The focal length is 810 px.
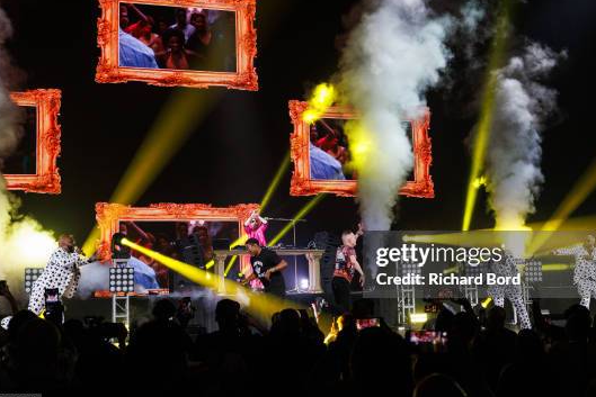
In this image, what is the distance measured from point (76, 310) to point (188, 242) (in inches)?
82.4

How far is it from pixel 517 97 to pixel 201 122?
6114 millimetres

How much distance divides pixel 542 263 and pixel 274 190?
490cm

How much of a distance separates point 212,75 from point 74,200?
10.6 feet

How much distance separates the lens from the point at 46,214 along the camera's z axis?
12.8 metres

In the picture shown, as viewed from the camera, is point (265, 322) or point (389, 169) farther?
point (389, 169)

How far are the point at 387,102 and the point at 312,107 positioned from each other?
143 cm

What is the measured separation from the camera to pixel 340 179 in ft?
48.3

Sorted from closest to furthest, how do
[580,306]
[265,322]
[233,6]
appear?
1. [580,306]
2. [265,322]
3. [233,6]

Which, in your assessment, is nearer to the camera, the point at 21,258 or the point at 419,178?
the point at 21,258

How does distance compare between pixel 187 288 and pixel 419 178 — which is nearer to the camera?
pixel 187 288

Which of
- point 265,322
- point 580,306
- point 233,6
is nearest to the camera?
point 580,306

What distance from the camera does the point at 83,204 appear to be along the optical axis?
1304 cm

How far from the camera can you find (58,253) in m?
11.0

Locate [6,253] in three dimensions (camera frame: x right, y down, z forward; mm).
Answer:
(-4405, 833, 12262)

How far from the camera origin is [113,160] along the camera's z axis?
1333 cm

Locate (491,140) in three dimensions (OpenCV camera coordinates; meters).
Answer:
(3.71, -1.12, 15.50)

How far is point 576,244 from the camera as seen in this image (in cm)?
1495

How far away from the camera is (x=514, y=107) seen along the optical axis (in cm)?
1551

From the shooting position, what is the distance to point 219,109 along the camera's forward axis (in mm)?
14189

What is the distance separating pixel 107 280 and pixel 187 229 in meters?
1.61

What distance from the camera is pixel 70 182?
42.9 ft

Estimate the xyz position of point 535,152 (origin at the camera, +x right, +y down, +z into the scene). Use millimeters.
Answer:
(4601, -894, 15661)
